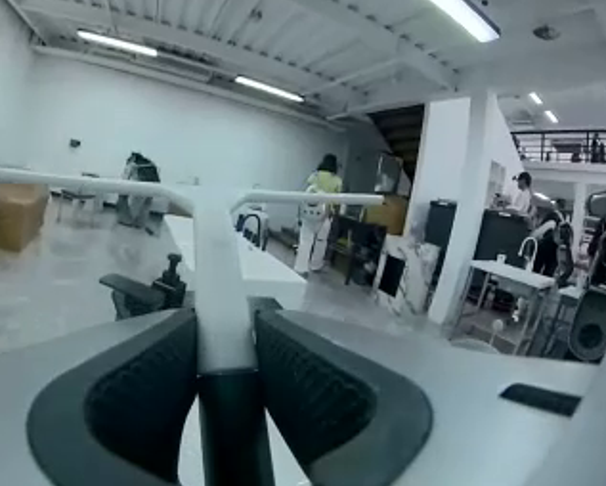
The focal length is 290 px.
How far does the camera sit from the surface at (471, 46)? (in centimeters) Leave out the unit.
283.6
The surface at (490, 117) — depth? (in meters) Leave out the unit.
3.342
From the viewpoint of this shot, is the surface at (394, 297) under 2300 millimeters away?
no
